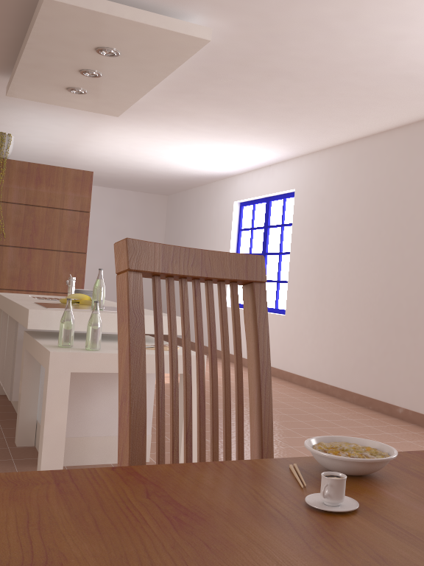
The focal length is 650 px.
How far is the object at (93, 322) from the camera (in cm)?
305.4
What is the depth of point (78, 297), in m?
4.186
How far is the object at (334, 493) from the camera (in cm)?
79.1
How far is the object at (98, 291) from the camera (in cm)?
366.3
